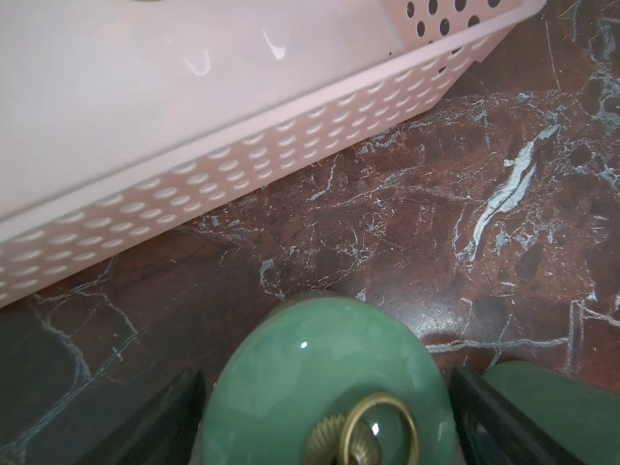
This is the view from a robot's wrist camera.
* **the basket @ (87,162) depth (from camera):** 16.3 cm
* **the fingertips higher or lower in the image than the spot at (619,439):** Higher
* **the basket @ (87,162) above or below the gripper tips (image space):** Above
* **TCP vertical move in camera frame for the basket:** Up
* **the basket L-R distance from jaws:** Left: 15.0 cm
